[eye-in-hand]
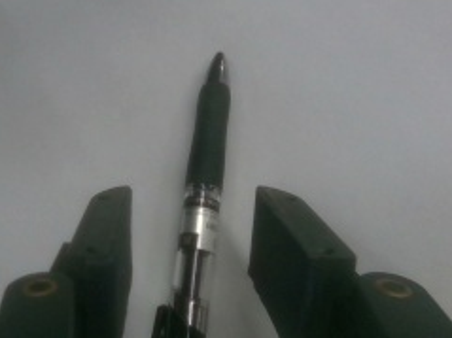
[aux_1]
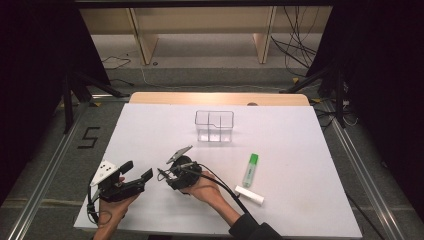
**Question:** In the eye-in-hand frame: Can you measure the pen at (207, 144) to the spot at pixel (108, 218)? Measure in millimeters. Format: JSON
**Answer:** {"answer_mm": 60}

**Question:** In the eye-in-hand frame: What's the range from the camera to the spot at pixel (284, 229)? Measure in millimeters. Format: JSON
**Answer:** {"answer_mm": 84}

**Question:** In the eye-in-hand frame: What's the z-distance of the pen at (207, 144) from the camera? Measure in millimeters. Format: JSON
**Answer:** {"answer_mm": 137}

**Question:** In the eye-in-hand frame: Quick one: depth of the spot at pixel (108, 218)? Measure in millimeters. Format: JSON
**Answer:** {"answer_mm": 83}

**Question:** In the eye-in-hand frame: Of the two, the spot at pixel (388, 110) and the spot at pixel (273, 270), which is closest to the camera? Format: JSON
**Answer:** {"answer": "spot at pixel (273, 270)"}

